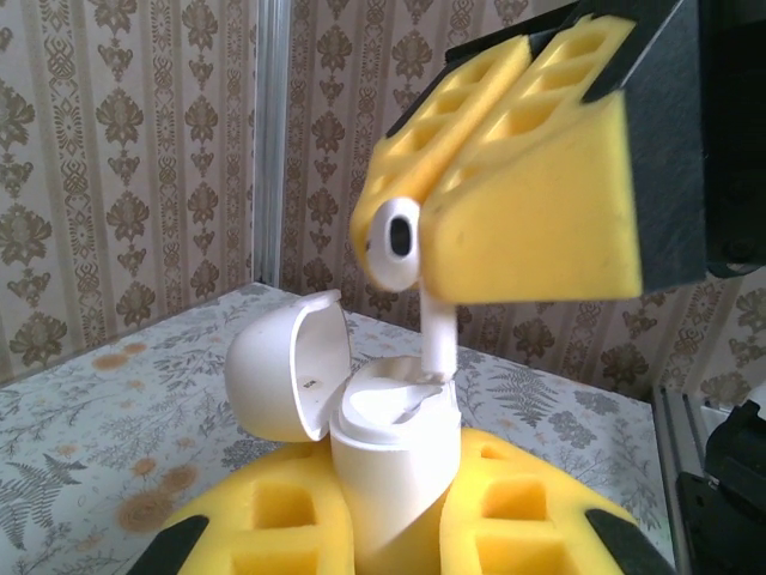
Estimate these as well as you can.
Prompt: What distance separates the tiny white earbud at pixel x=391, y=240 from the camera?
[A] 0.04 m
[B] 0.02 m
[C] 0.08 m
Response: C

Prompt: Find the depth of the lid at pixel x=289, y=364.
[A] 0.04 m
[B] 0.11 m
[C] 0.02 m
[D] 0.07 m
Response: D

